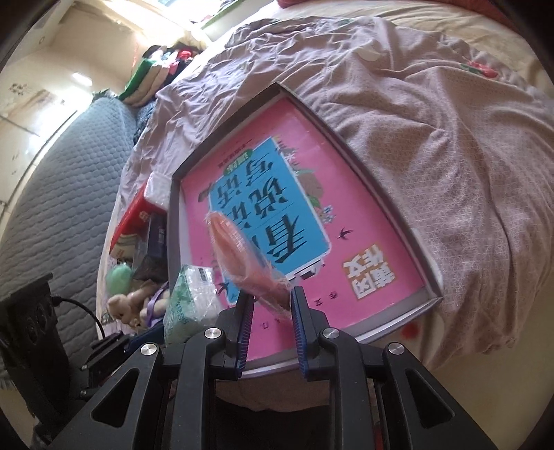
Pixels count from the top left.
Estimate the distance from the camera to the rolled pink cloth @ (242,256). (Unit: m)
Approximately 0.093 m

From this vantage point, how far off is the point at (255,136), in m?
Approximately 0.266 m

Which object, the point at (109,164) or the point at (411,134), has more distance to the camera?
The point at (109,164)

